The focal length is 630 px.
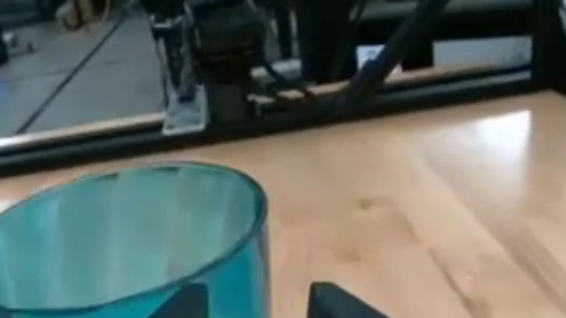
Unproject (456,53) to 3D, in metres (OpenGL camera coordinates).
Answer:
(0.256, 0.157, -1.002)

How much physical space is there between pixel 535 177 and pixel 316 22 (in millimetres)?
599

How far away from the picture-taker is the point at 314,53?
1101 millimetres

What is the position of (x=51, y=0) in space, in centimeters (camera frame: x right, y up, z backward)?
(-198.9, 135.4, -529.4)

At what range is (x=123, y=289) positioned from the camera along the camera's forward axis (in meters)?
0.209

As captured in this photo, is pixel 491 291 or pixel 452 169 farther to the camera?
pixel 452 169

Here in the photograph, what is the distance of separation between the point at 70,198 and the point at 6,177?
0.575m

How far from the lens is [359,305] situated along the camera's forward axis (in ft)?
0.313

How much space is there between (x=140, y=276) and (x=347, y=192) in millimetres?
368

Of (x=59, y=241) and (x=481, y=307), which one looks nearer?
(x=59, y=241)

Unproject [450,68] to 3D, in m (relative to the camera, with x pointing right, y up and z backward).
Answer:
(0.207, 0.111, -0.834)

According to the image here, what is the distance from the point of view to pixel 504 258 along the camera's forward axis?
1.429 feet

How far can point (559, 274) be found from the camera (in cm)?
41.1

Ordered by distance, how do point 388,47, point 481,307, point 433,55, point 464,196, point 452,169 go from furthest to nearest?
point 433,55
point 388,47
point 452,169
point 464,196
point 481,307

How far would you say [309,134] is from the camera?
722 mm

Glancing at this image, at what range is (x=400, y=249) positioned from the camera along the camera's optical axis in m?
0.462

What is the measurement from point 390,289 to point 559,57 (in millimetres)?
434

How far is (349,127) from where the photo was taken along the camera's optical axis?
723mm

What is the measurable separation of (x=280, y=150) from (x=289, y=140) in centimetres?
2.8

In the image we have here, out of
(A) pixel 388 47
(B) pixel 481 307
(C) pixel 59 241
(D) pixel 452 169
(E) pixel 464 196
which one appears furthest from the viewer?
(A) pixel 388 47

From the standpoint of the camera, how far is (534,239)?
453 mm

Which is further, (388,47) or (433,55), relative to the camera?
(433,55)

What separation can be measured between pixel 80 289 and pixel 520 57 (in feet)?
2.367
